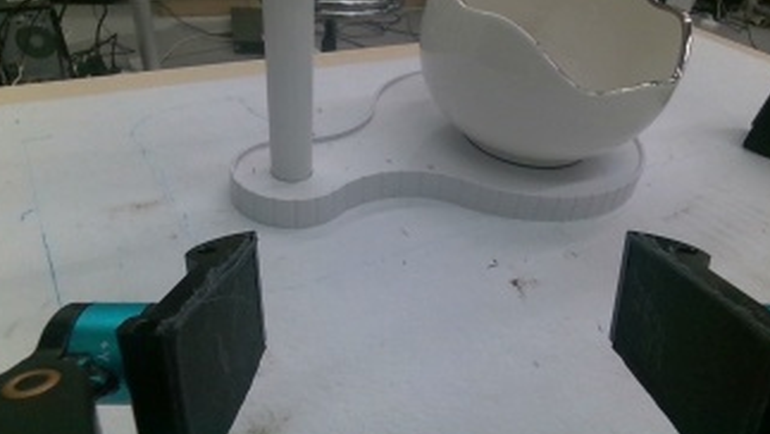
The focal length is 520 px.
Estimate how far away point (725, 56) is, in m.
0.551
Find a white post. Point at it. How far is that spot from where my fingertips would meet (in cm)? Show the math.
Where the fingertips would meet: pixel (437, 294), depth ≈ 11.4 cm
White post: pixel (289, 27), depth ≈ 20.6 cm
Forward = object depth - fingertip depth = 20.6 - 11.4 = 9.2 cm
Right of the fingertips ≈ -5.1 cm
Down from the fingertips ≈ -10.1 cm
Total distance = sqrt(forward^2 + right^2 + down^2) = sqrt(9.2^2 + (-5.1)^2 + (-10.1)^2) = 14.6 cm
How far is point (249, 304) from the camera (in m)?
0.100
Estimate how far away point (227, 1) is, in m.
2.242
